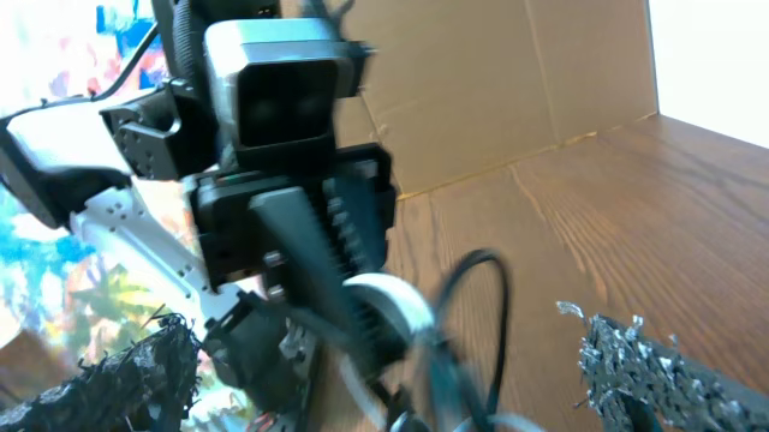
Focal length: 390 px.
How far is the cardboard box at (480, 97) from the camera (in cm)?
85.9
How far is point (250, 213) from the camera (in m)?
0.161
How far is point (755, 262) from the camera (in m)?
0.434
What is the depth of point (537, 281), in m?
0.542
